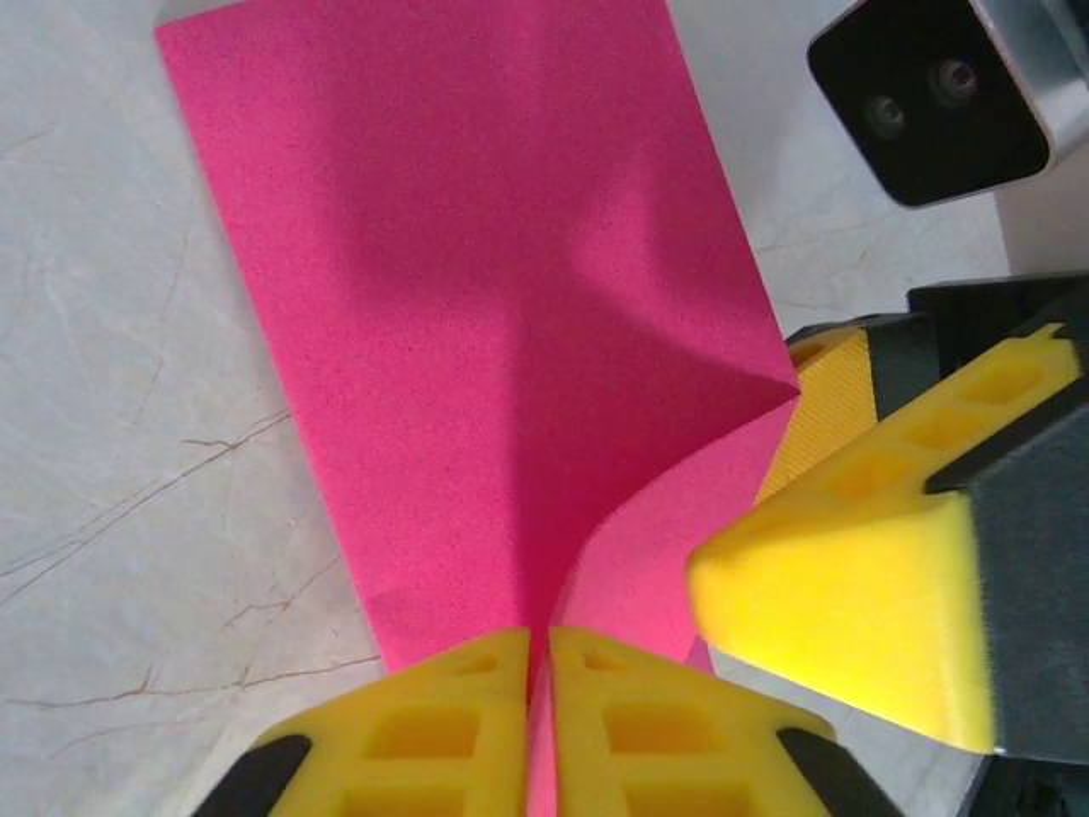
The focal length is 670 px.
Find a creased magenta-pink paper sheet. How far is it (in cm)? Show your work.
Location: (473, 203)
Edges: (286, 389), (741, 231)
Apparent size = √((741 - 286)² + (389 - 231)²) = 482 px
Physical size ≈ 9.4 cm
Distance = focal length × physical size / apparent size = 670 × 9.4 / 482 = 13.1 cm
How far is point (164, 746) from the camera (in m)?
0.103
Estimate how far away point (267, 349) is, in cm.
11.9
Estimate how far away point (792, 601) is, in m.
0.089
